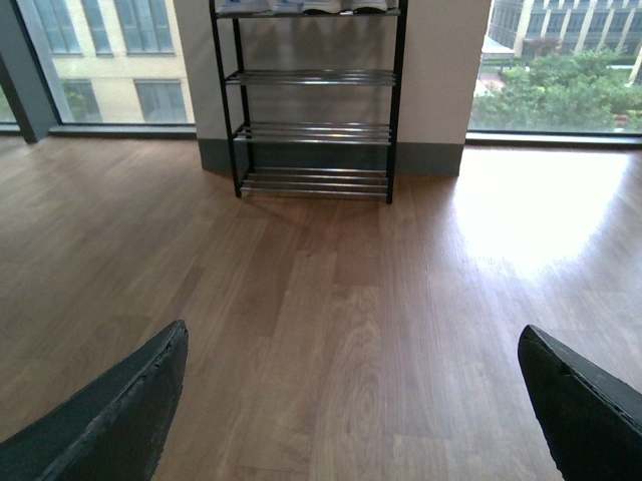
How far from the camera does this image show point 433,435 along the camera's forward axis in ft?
2.036

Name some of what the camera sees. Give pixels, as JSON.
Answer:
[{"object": "rack", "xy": [310, 99]}, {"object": "shoes", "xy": [306, 7]}]

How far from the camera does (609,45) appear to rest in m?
1.443

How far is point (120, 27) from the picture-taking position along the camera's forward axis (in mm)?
1573

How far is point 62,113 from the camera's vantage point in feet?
5.906

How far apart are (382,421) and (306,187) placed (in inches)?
34.72

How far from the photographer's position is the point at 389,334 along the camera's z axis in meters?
0.800

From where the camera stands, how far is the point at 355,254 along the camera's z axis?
103.8cm

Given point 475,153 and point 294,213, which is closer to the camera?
point 294,213

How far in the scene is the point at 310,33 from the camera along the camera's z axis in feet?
3.943

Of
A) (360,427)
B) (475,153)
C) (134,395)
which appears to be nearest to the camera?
(134,395)

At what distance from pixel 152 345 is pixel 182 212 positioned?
3.999 ft

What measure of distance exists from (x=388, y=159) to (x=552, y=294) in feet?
2.055

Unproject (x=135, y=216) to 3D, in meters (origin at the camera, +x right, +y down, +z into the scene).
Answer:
(-0.563, -0.086, 1.208)

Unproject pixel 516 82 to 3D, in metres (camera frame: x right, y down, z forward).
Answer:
(0.762, -0.638, 1.551)

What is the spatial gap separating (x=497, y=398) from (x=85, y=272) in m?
0.954

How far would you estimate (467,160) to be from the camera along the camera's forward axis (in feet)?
5.111

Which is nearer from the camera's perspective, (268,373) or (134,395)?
(134,395)
